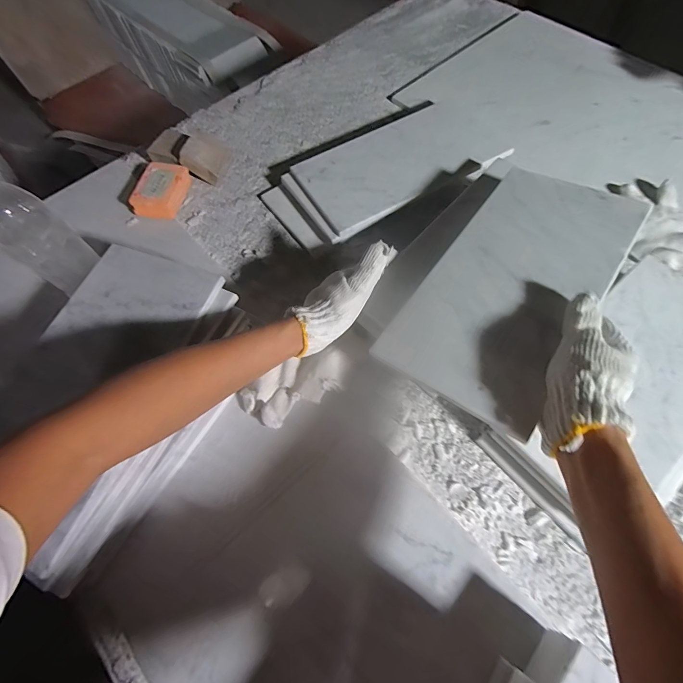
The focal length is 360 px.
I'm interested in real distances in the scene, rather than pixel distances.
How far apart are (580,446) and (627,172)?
530 millimetres

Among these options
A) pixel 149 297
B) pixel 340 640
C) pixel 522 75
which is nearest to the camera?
pixel 340 640

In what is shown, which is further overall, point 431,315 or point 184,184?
point 184,184

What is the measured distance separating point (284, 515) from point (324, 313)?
0.706 feet

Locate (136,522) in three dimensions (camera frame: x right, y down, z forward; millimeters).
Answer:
(-216, 190, 379)

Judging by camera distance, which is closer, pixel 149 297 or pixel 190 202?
pixel 149 297

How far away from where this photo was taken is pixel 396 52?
731 mm

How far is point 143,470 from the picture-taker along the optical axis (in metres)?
0.360

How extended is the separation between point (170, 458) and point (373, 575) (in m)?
0.240

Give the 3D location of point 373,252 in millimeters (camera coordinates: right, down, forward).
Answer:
(34, -93, 377)

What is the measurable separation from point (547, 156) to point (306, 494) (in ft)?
1.992

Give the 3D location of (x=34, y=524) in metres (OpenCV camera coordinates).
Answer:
(-0.198, 0.118, 0.233)

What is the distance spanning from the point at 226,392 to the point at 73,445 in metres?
0.117

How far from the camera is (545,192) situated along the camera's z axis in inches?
16.28

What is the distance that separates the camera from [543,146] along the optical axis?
1.885ft

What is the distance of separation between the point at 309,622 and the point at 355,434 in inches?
6.94

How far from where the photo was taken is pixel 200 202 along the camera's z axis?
1.915 feet

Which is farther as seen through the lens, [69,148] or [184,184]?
[69,148]

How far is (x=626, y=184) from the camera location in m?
0.530

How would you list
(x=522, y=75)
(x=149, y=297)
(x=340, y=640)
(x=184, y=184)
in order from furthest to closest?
(x=522, y=75), (x=184, y=184), (x=149, y=297), (x=340, y=640)

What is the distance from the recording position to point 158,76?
1.535m

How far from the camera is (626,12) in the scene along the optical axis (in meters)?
1.317

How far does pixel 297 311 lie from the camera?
35.6 centimetres
